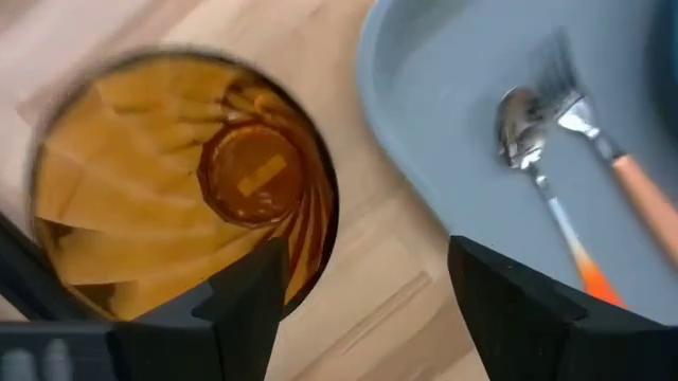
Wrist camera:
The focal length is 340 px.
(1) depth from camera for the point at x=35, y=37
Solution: approx. 7.8 inches
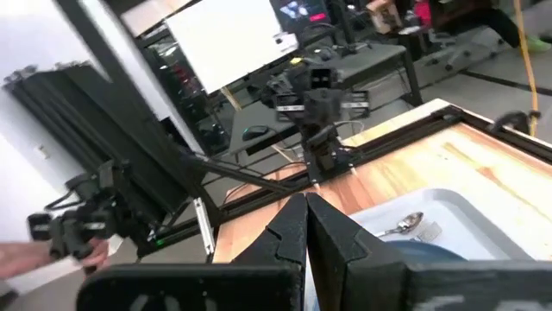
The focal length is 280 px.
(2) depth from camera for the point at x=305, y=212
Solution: approx. 3.3 inches
